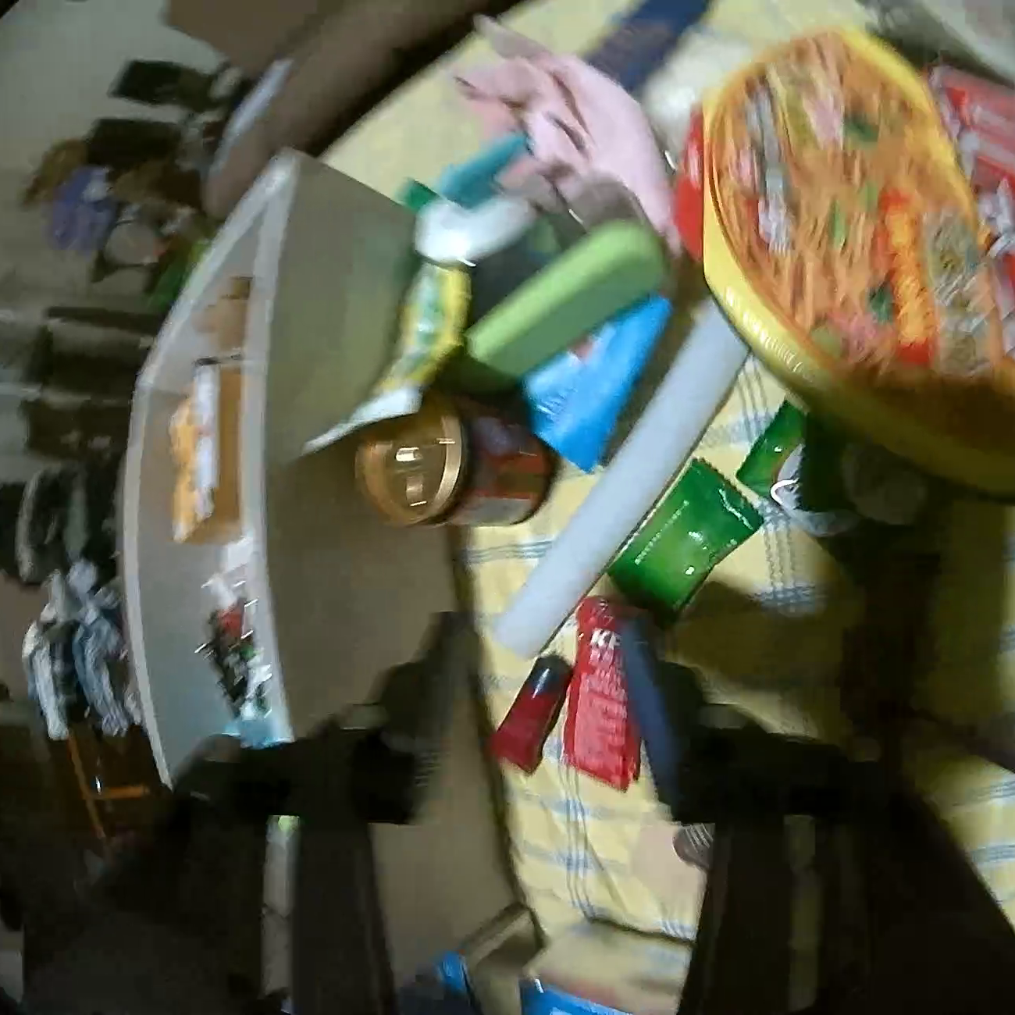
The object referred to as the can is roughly 76 millimeters long.
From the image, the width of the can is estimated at 43 millimeters.
